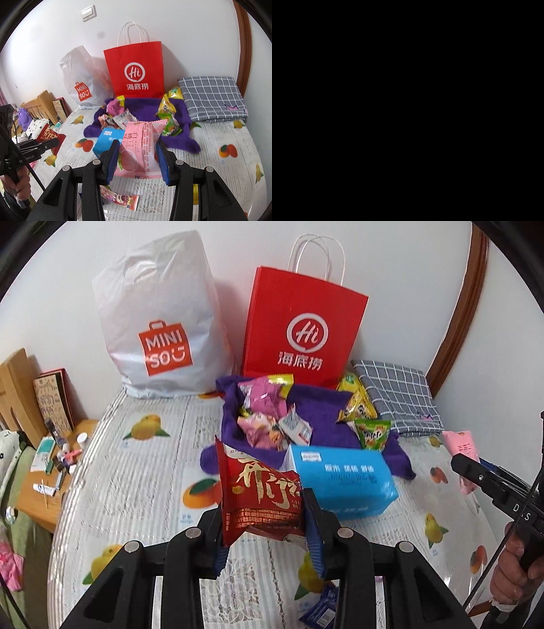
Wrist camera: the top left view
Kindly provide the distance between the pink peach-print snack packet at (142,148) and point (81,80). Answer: Roughly 17.5 inches
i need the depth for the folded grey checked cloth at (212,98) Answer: Roughly 14.4 inches
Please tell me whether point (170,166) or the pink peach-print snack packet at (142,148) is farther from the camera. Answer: The pink peach-print snack packet at (142,148)
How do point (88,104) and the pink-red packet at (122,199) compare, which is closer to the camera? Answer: The pink-red packet at (122,199)
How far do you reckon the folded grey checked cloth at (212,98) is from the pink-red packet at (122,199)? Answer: Roughly 18.9 inches
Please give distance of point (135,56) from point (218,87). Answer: Roughly 15.9 inches
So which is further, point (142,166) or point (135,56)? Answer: Point (135,56)
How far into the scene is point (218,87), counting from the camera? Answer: Roughly 14.9 inches
